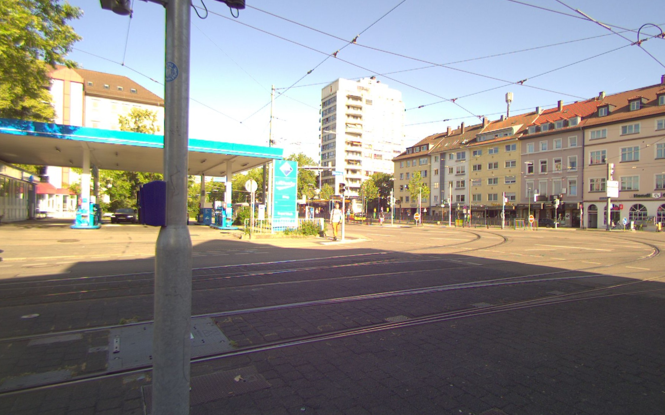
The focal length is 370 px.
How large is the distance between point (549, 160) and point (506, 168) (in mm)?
7734

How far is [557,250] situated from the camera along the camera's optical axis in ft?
43.8

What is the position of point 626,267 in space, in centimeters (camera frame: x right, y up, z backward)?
(738, -146, -925)

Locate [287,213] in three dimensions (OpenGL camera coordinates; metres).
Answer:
(-2.43, -0.30, -20.00)

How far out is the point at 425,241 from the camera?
54.7ft

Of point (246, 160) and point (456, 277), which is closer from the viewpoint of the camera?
point (456, 277)

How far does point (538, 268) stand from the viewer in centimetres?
901

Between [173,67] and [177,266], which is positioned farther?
[177,266]

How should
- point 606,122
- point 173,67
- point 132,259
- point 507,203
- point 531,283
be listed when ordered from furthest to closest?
point 507,203, point 606,122, point 132,259, point 531,283, point 173,67

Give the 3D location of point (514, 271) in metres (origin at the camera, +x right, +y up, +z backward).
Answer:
(4.16, -1.42, -8.45)

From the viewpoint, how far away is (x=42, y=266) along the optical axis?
866 cm

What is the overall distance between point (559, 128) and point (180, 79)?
6699cm

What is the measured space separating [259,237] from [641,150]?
5444 cm

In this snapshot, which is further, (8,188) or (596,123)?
(596,123)

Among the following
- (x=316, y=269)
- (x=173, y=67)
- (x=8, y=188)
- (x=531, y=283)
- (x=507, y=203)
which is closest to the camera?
(x=173, y=67)

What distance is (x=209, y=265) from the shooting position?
29.0ft

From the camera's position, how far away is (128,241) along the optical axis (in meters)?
14.8

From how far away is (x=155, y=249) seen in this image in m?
13.4

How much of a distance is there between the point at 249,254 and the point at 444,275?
240 inches

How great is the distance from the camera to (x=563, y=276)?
8.01 metres

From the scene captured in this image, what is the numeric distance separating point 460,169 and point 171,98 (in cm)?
8031

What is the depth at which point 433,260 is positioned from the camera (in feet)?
32.8

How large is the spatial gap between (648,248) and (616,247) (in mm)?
1087
